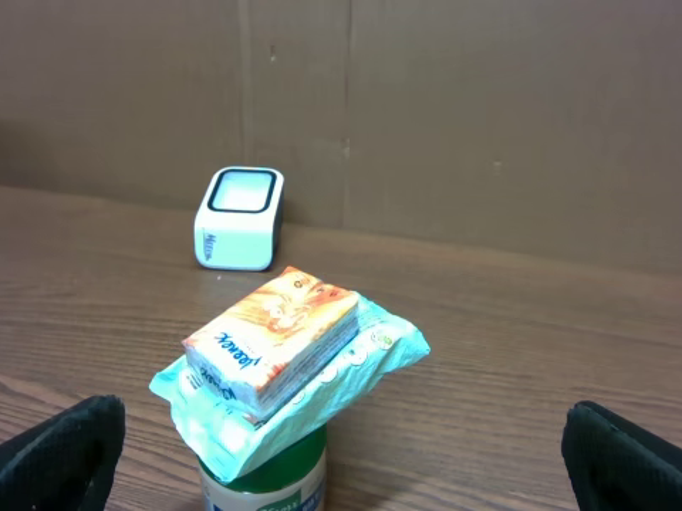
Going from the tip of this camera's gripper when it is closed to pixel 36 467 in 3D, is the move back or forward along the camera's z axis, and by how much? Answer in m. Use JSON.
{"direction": "back", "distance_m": 0.024}

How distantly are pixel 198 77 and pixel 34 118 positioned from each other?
313mm

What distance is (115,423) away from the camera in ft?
0.310

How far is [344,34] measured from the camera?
1.824 ft

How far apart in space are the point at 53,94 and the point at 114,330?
481 mm

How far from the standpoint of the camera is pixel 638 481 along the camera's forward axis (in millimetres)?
71

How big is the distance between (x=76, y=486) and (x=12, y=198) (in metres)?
0.815

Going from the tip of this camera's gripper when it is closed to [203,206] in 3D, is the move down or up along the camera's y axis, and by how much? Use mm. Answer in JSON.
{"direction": "up", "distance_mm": 91}

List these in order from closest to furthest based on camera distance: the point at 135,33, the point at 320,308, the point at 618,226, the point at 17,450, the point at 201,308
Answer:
the point at 17,450
the point at 320,308
the point at 201,308
the point at 618,226
the point at 135,33

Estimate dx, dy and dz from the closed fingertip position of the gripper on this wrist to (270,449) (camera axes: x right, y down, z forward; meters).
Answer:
(-0.031, 0.049, 0.103)

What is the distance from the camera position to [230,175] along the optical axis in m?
0.578

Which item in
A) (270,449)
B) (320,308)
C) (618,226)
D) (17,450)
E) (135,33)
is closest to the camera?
(17,450)

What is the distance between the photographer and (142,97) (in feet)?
2.182

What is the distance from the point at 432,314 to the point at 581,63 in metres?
0.325

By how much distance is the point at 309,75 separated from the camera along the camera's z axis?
1.933ft

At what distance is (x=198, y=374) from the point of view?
0.217 m

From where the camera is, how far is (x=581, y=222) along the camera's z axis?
572 millimetres

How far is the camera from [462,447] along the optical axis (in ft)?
1.040

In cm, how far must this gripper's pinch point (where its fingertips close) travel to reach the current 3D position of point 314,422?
12.7

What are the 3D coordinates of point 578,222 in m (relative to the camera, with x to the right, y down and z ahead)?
(0.299, -0.042, 0.573)

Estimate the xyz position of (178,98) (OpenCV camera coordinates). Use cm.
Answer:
(-23.0, -22.2, 65.1)

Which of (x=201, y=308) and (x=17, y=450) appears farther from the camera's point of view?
(x=201, y=308)

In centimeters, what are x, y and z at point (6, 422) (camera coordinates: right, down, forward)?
(-23.6, 11.8, 32.5)

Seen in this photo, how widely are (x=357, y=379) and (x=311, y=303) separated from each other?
4.4 centimetres

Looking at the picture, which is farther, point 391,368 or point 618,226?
point 618,226

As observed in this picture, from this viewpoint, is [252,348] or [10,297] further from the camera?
[10,297]

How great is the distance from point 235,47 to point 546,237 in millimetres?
474
